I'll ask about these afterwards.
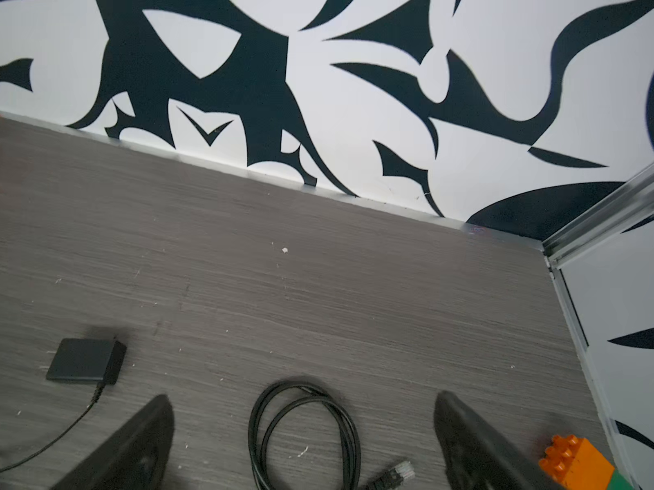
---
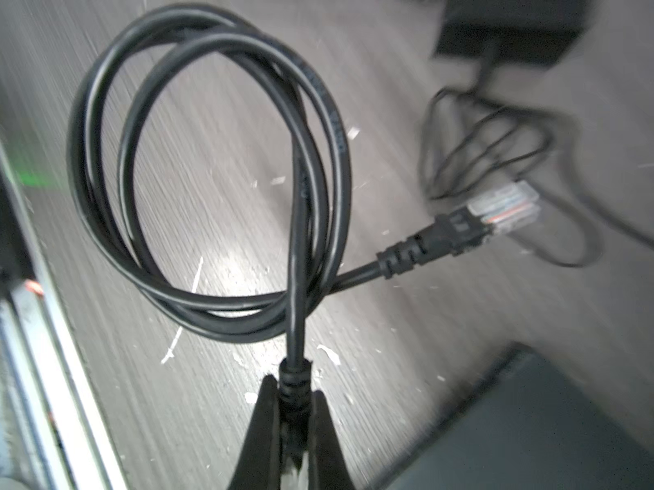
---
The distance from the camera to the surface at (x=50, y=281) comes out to 21.0cm.
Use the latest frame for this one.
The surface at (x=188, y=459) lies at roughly 18.4cm from the camera.
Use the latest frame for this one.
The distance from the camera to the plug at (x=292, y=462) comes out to 6.2cm.
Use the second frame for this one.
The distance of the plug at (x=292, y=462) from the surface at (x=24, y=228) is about 30.5cm.
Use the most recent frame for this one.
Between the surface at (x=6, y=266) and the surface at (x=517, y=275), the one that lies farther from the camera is the surface at (x=6, y=266).
